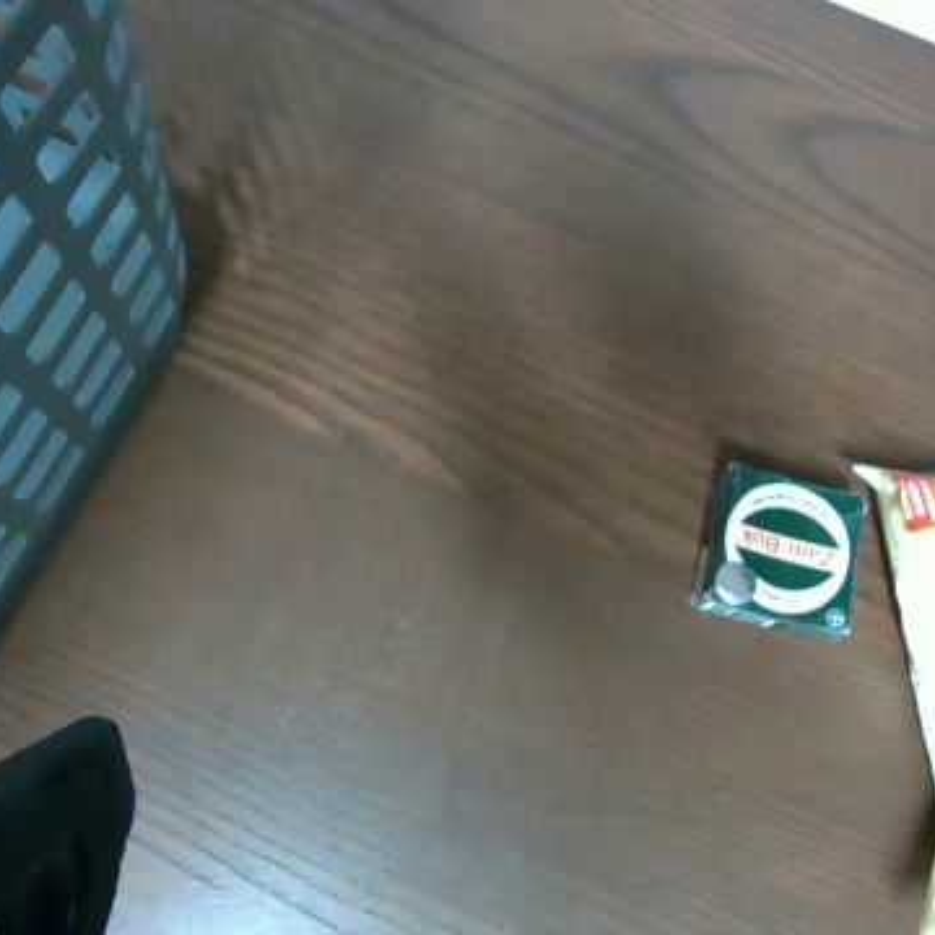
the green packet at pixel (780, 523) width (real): 64 millimetres
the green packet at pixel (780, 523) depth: 359 millimetres
